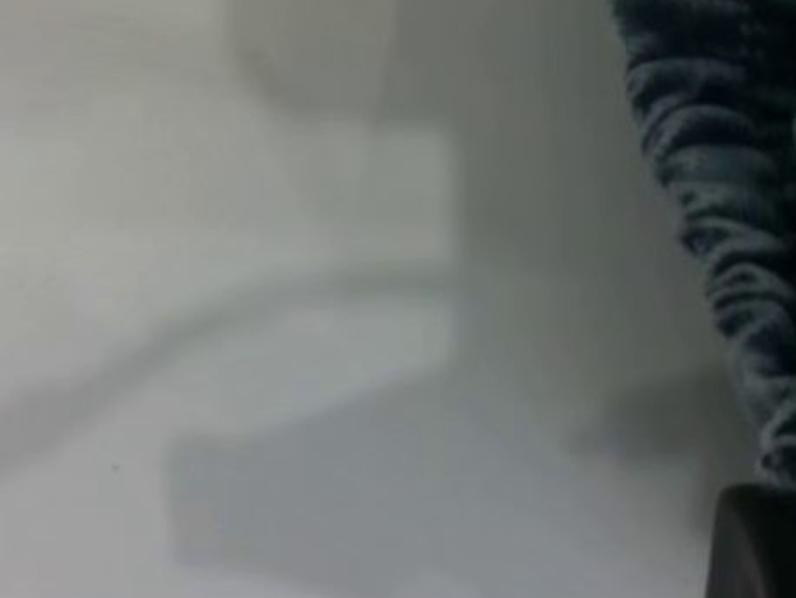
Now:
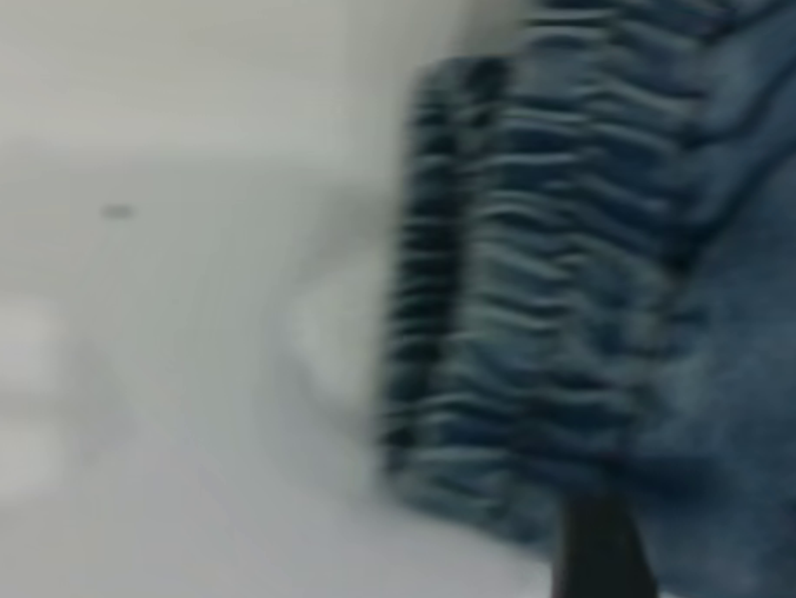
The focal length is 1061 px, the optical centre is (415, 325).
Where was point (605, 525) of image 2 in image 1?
on the gripper
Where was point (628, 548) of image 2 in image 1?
on the gripper
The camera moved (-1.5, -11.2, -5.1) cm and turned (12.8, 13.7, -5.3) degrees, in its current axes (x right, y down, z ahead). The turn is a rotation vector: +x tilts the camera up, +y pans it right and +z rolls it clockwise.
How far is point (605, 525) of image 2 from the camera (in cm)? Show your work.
In image 1: it moves with the camera, so can't triangulate
Depth by eye ≈ 11.5 cm
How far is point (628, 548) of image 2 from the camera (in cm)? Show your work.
In image 1: it moves with the camera, so can't triangulate
Depth by eye ≈ 11.0 cm
